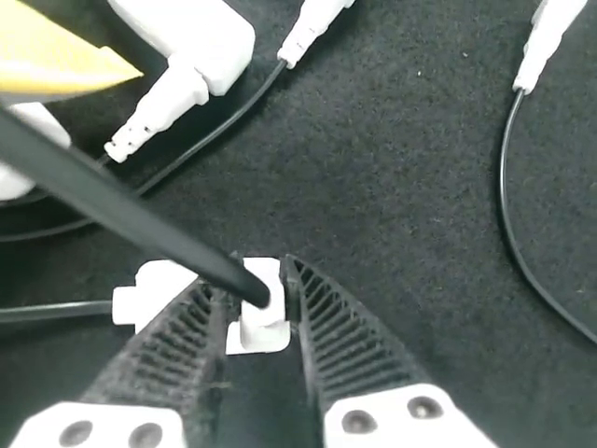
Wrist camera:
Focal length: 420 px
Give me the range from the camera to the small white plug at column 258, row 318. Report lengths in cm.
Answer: I'd estimate 12 centimetres.
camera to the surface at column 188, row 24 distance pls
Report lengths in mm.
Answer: About 124 millimetres.
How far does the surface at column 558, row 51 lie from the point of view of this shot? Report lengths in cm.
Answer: Looks like 17 centimetres.
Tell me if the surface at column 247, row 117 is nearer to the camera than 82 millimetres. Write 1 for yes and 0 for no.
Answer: 0
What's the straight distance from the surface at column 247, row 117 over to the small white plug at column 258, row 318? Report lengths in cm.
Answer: The distance is about 7 centimetres.
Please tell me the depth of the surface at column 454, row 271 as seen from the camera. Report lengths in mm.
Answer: It's 165 millimetres away.
